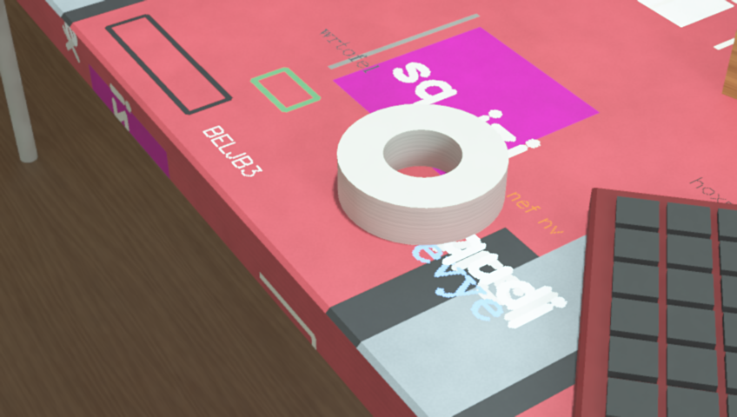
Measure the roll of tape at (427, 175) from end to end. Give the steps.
True size ~ 6.6 cm
Edge pixels: (337, 175), (507, 175)
Size in pixels = 507 - 337 = 170 px
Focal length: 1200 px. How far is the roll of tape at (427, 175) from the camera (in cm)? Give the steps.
Distance from the camera = focal length * true size / size in pixels = 1200 * 6.6 / 170 = 46.6 cm
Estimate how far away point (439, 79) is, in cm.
55.3
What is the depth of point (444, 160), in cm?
49.6
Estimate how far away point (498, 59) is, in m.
0.566
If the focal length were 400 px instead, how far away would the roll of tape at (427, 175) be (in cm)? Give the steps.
Distance from the camera = focal length * true size / size in pixels = 400 * 6.6 / 170 = 15.5 cm
